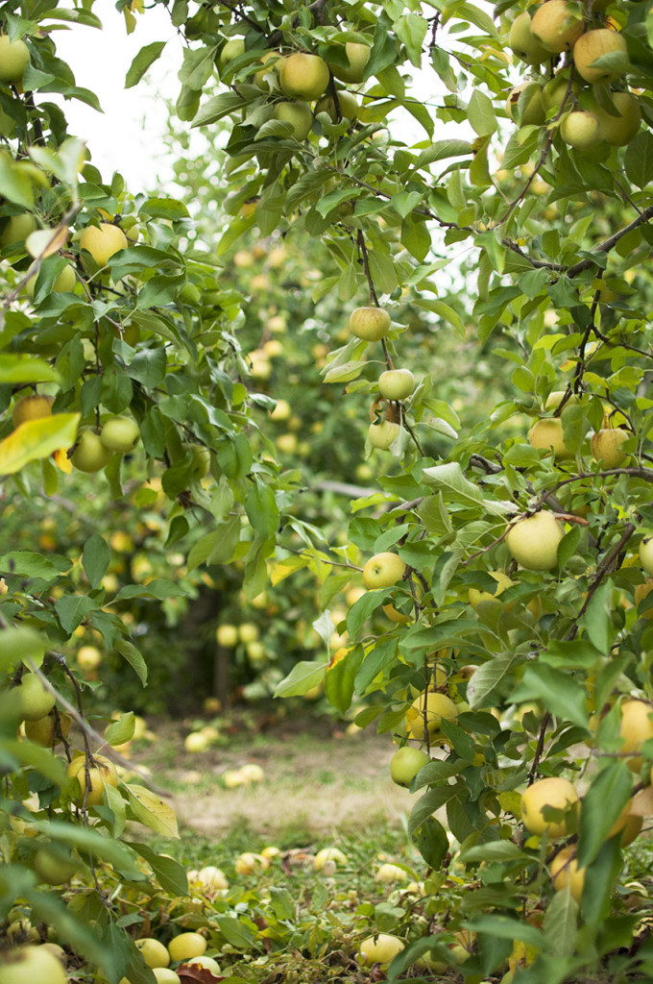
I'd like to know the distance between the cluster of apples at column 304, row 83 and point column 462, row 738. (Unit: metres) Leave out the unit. 0.94
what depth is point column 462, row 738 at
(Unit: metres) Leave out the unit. 1.62
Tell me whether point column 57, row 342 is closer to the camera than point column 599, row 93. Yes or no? no
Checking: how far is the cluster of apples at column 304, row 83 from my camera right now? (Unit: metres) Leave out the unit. 1.69
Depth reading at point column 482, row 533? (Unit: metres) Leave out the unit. 1.58
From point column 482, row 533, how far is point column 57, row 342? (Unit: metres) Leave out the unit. 0.69
